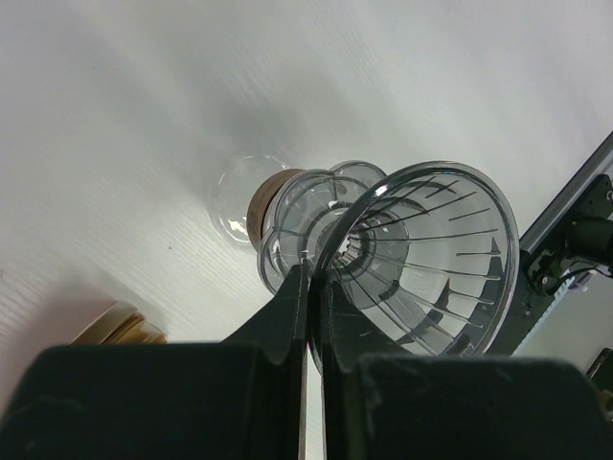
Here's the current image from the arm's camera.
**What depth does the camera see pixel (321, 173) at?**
0.203 metres

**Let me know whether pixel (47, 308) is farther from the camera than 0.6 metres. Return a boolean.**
false

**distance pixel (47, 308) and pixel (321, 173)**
0.231 metres

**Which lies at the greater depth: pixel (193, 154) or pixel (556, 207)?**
pixel (556, 207)

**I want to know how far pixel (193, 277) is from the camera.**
0.318 metres

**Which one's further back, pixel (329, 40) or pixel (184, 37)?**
pixel (329, 40)

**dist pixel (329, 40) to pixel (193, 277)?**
0.234 metres

